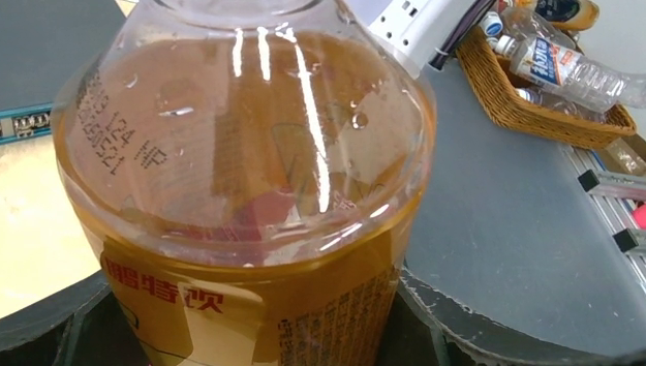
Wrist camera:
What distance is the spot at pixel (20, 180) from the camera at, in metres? 0.392 m.
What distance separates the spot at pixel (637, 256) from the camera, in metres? 0.722 m.
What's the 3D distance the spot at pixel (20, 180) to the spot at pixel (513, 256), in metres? 0.580 m.
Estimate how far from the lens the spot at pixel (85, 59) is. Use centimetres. 45.6 cm.
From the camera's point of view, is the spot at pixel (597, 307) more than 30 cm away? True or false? True.
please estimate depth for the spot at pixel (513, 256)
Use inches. 23.8 in.
